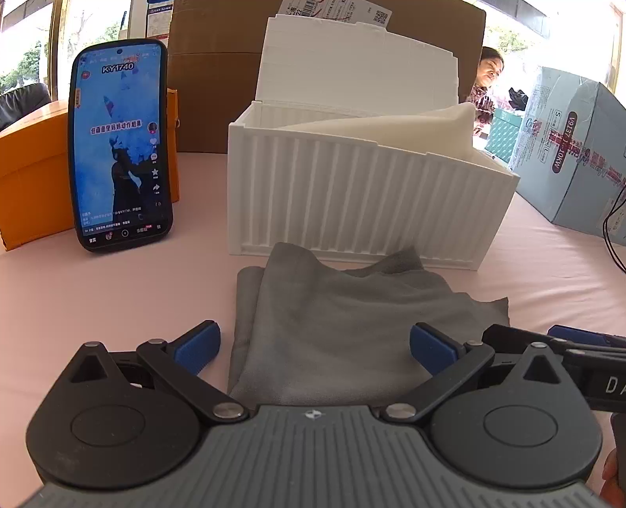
### farther from camera: the spot at <406, 144> than the spot at <541, 116>? Answer yes or no.
no

### Checking: how far is the spot at <243, 264> from my camera right now? (Unit: inches)
8.1in

### How long would a straight line from the spot at <538, 98> to the spot at <541, 116> be? (Unit: inches)
1.7in

